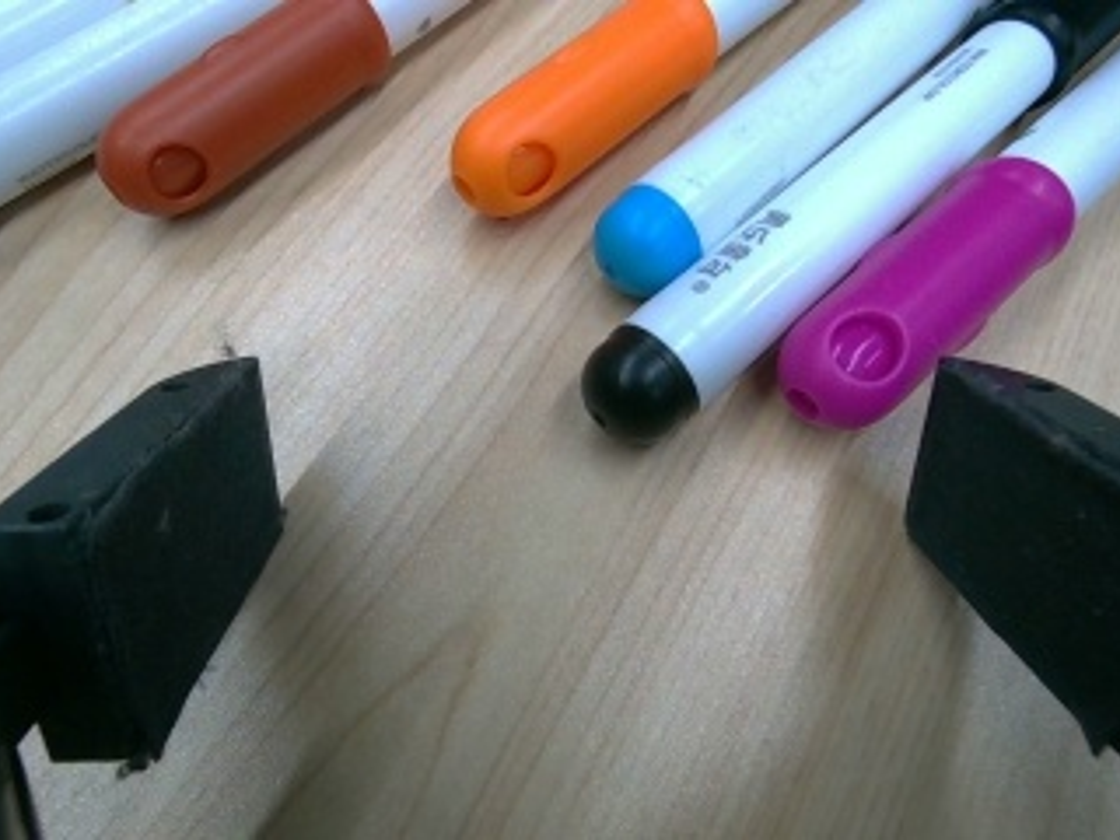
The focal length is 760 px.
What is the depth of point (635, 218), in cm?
10.2
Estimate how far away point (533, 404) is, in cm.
10.6
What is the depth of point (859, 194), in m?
0.103
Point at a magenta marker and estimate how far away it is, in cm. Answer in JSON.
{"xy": [939, 274], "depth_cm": 9.5}
